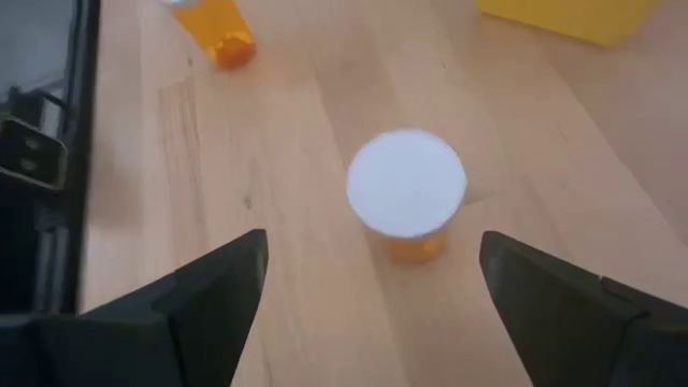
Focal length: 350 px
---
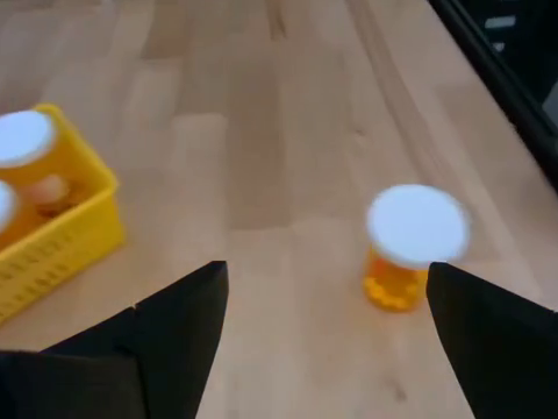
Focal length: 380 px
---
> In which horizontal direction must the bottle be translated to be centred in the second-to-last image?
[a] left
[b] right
b
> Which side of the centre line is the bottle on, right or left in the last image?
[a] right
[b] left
b
